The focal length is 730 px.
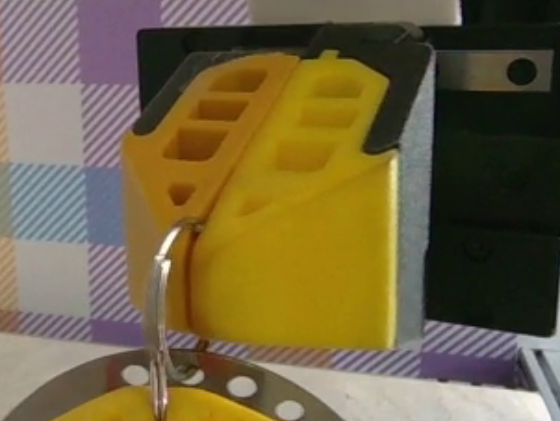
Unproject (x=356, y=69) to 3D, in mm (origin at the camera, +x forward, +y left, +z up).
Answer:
(143, -14, 27)

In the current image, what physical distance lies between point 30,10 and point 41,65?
0.192 ft

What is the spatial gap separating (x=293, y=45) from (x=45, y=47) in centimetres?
61.5

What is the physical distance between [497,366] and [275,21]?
65.2 centimetres

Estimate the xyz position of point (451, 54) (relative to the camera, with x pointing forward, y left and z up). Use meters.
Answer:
(0.167, -0.037, 0.035)

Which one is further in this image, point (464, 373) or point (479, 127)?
point (464, 373)

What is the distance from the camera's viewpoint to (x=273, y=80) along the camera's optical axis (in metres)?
0.144

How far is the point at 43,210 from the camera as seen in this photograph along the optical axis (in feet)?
2.541

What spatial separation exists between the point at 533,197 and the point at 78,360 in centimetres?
60.0

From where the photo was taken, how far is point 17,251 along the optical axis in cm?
79.3

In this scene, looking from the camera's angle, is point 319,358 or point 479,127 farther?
point 319,358

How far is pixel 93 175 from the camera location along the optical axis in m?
0.757

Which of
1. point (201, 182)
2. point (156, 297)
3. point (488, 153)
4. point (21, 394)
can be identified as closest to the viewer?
point (156, 297)

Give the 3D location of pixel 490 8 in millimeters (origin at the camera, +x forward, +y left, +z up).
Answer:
(235, -64, 63)

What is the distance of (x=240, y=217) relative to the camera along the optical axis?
0.106 meters

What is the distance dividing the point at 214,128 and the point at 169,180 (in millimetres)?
17

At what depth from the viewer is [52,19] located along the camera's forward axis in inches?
27.99

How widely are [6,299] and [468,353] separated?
19.65 inches

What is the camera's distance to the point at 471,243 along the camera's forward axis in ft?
0.550

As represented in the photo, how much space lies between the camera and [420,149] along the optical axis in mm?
131

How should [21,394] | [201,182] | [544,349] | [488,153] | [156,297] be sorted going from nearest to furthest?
[156,297], [201,182], [488,153], [21,394], [544,349]

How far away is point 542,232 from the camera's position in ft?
0.540
